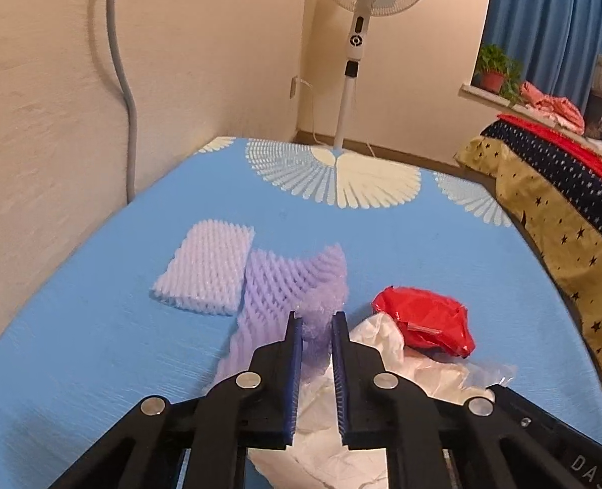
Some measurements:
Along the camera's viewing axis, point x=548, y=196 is 53.5 cm out.
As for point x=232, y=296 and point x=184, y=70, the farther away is point x=184, y=70.
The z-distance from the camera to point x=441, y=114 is 128.8 cm.
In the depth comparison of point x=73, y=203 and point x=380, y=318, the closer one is point x=380, y=318.
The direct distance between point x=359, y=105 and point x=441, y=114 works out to 40.2 cm.
